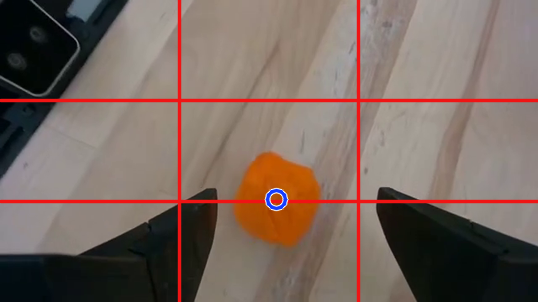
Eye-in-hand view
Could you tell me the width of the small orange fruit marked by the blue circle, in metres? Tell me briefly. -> Approximately 0.04 metres.
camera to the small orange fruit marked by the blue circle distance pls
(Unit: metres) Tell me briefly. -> About 0.11 metres.
